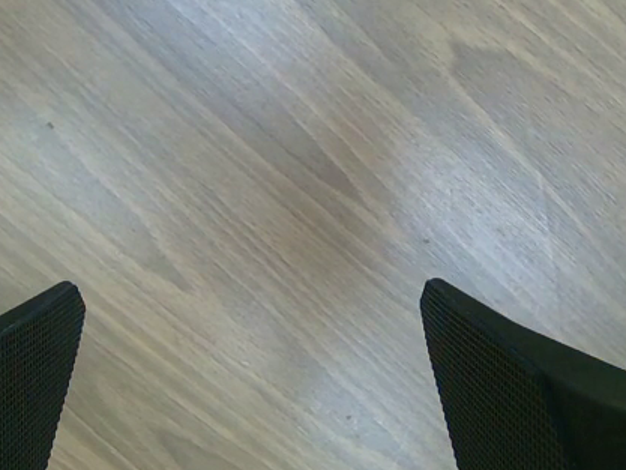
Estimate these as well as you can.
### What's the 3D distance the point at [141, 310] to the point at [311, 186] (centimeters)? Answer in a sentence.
The distance separating the point at [141, 310] and the point at [311, 186] is roughly 9.4 cm.

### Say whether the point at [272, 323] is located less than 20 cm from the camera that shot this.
no

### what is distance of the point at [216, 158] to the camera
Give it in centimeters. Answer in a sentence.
From where the picture was taken, the point at [216, 158] is about 24.8 cm away.

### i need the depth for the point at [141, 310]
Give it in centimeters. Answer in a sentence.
The point at [141, 310] has a depth from the camera of 26.3 cm.

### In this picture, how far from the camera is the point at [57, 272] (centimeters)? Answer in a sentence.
The range from the camera to the point at [57, 272] is 26.0 cm.

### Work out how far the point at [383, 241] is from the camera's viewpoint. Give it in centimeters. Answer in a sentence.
The point at [383, 241] sits 25.4 cm from the camera.

